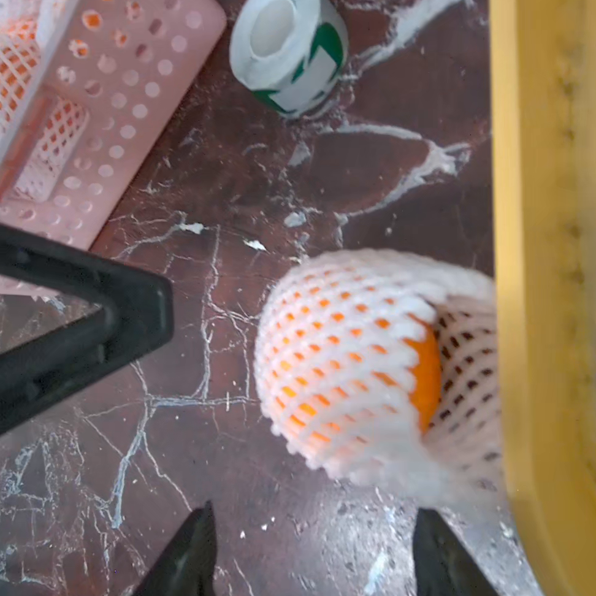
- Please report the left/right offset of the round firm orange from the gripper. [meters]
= right by 0.033
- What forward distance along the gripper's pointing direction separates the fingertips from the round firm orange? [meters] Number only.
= 0.036
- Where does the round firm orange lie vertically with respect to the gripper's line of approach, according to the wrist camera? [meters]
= up by 0.015
